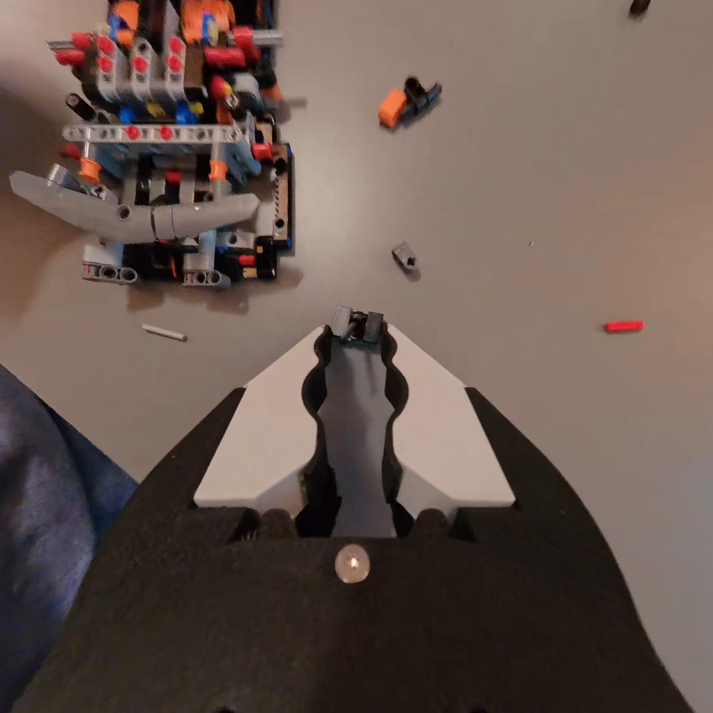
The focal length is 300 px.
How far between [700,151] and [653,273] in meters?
0.063

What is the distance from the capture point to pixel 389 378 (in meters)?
0.108

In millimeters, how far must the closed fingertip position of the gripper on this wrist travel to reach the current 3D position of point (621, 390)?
132

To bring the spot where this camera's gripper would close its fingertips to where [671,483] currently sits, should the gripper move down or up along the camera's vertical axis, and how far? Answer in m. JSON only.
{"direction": "down", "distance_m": 0.075}

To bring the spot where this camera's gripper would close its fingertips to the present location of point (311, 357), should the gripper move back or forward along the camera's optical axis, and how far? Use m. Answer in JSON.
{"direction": "back", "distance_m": 0.046}

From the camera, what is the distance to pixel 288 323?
0.160 metres

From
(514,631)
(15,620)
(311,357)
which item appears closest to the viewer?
(514,631)

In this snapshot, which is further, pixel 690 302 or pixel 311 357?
pixel 690 302

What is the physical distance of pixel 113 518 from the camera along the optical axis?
16.1 centimetres

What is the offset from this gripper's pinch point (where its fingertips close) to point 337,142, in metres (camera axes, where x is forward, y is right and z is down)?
(0.009, -0.011, -0.101)

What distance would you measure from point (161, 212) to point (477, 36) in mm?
182

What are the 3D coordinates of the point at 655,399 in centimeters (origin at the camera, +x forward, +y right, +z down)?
(14.4, 14.4, 2.1)

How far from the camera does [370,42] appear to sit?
161 millimetres

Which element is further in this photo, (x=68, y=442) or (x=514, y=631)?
(x=68, y=442)

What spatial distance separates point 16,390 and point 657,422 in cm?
33.7

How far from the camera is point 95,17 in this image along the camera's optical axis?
0.570ft

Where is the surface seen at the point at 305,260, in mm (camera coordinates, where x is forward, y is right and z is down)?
(161, -28, -52)

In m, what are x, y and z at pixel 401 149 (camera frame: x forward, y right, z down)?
(0.158, 0.024, -0.109)

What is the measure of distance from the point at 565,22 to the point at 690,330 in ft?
0.547

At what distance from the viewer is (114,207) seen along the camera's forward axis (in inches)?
5.08

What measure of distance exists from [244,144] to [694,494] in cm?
26.9

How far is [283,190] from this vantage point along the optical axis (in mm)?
155

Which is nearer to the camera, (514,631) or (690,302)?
(514,631)

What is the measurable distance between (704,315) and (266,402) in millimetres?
204

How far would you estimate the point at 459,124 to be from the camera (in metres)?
0.156

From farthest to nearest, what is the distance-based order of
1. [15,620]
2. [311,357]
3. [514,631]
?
[15,620], [311,357], [514,631]

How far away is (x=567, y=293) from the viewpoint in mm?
149
